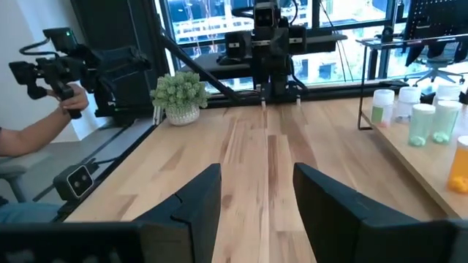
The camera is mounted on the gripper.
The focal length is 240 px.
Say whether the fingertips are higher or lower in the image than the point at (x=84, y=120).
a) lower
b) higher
a) lower

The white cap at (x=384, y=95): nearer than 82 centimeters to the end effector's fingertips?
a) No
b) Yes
b) Yes

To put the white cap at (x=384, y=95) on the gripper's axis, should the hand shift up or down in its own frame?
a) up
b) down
b) down

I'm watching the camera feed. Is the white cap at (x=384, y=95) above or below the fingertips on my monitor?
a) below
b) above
b) above

